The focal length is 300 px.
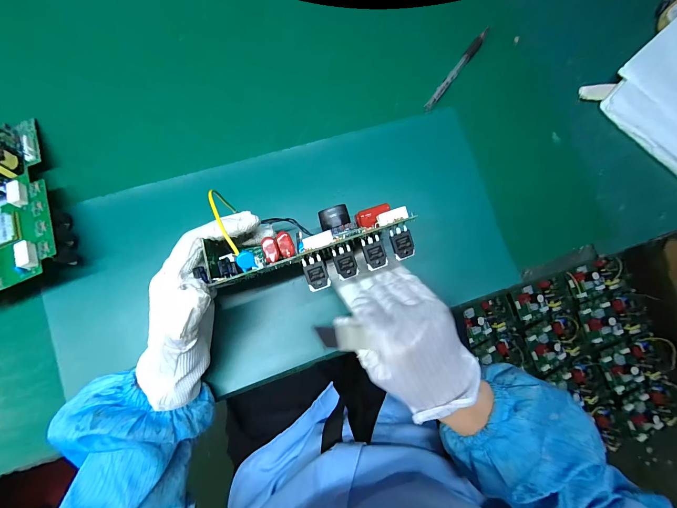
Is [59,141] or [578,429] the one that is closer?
[578,429]

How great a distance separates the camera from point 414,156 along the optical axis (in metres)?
0.363

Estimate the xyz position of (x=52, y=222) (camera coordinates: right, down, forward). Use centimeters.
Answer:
(-25.9, -2.9, 27.6)

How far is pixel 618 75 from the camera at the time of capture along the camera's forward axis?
0.366m

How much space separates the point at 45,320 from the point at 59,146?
1.099 ft

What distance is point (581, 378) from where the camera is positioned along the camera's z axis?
0.796 metres

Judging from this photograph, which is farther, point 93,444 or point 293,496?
point 293,496

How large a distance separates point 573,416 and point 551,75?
0.380 meters

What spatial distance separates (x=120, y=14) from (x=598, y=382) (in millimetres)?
1274

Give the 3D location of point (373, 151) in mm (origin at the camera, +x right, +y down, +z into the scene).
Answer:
(43, -124, 371)

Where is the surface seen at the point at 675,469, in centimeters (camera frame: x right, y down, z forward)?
(85.6, 54.9, 77.6)

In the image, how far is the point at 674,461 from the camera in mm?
774

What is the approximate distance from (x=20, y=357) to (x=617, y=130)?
698 mm

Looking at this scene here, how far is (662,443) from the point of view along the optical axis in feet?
2.562

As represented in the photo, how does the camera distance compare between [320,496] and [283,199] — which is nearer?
[320,496]

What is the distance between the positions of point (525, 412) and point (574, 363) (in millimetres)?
745

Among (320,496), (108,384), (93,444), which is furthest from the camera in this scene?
(320,496)

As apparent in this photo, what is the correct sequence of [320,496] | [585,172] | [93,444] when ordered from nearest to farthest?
[93,444]
[320,496]
[585,172]

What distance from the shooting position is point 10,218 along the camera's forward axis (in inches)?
10.73

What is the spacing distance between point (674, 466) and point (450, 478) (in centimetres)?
90.9

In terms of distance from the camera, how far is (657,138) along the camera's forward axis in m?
0.359

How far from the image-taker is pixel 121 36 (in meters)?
0.480

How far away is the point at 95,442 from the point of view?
217 mm
